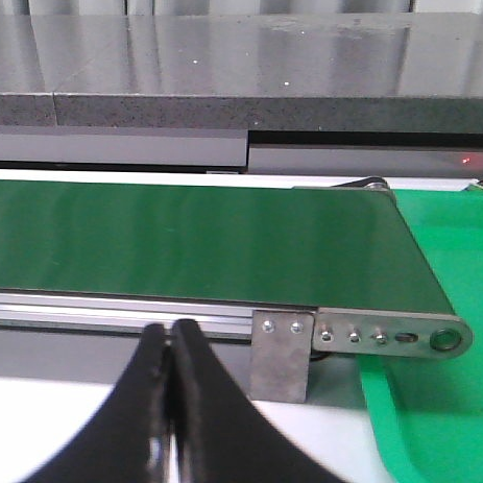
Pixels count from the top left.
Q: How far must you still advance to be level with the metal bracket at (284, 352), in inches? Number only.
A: 6.0
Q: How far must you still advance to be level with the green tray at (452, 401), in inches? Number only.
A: 6.1
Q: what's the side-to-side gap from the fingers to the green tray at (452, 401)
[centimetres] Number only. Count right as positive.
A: 16.6
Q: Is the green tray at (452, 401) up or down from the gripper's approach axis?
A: down
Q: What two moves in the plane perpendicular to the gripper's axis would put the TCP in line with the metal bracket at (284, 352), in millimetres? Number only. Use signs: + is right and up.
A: (63, -104)
